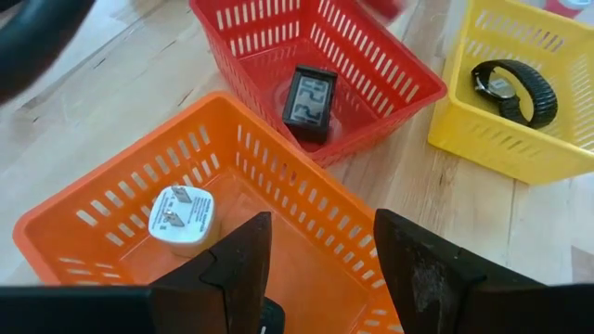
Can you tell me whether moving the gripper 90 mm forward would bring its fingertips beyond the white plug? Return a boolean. true
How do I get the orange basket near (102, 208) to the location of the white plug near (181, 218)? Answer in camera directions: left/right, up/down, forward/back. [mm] right by 36; down by 6; forward by 8
